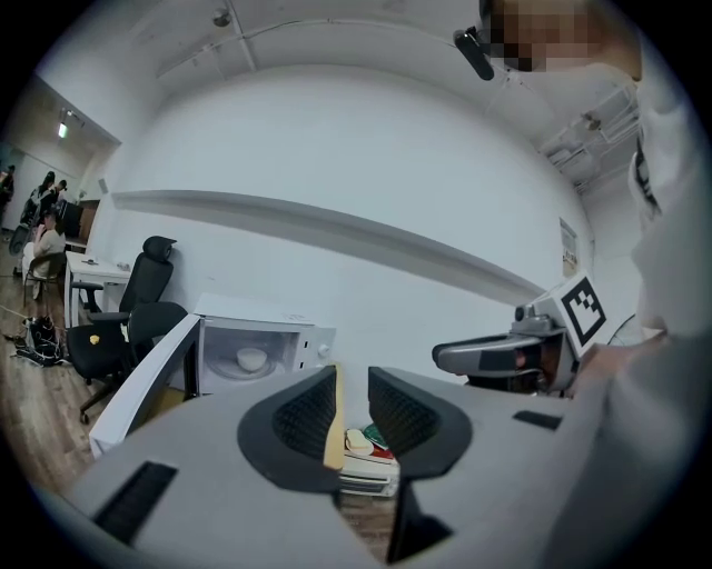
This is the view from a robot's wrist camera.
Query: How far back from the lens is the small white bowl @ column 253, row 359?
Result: Roughly 0.487 m.
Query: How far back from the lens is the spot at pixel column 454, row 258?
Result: Roughly 0.921 m.
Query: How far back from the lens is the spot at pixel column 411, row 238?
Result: Roughly 0.852 m.
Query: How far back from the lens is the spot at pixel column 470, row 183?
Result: Roughly 0.786 m.
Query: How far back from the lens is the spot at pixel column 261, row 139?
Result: Roughly 0.789 m.
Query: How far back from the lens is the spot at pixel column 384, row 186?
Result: Roughly 0.780 m.
